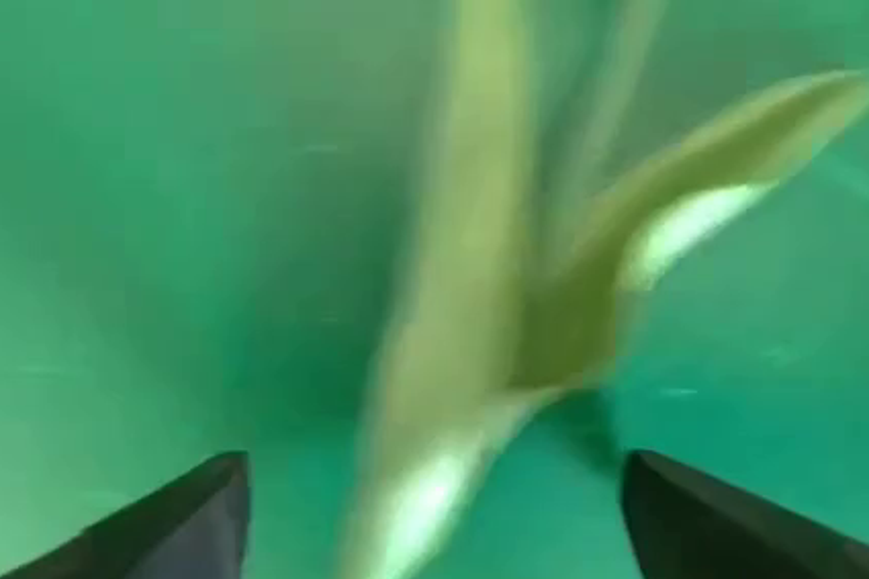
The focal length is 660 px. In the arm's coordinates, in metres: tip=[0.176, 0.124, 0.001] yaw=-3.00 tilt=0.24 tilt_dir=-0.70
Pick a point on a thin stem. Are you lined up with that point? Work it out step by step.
Thin stem: pixel (436, 467)
Where the gripper would land: (445, 472)
Offset right in the picture ≈ -0.001 m
Offset up in the picture ≈ 0.002 m
Picture right, in the arm's axes = (cos(yaw), sin(yaw)) = (cos(-3.00), sin(-3.00)) = (-0.990, -0.141)
Picture up, in the arm's axes = (-sin(yaw), cos(yaw)) = (0.141, -0.990)
Move = offset right × picture right + offset up × picture up = -0.001 × (-0.990, -0.141) + 0.002 × (0.141, -0.990) = (0.001, -0.002) m
Goal = tip + move = (0.176, 0.124) + (0.001, -0.002) = (0.177, 0.122) m
Distance to move = √(0.001² + (-0.002)²) = 0.002 m
Lined up (within 0.02 m)? 0.002 < 0.02, so yes
